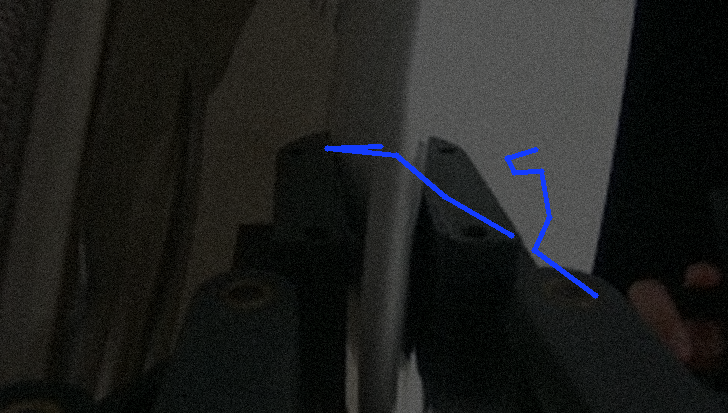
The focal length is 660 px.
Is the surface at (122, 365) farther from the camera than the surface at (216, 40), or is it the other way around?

the surface at (216, 40)

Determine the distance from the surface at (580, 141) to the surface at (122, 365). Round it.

approximately 17 centimeters

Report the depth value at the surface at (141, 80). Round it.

approximately 11 centimeters

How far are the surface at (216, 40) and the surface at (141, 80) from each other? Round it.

approximately 3 centimeters

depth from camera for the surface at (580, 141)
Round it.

approximately 23 centimeters

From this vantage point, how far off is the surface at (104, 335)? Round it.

approximately 11 centimeters

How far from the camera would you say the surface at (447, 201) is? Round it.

approximately 8 centimeters

